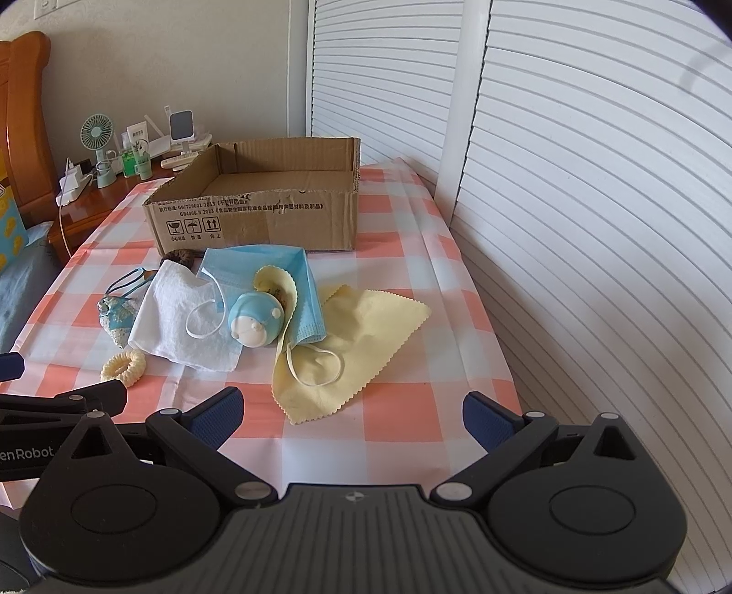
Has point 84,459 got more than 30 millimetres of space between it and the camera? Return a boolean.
True

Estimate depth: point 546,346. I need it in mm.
410 millimetres

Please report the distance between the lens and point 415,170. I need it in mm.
625 millimetres

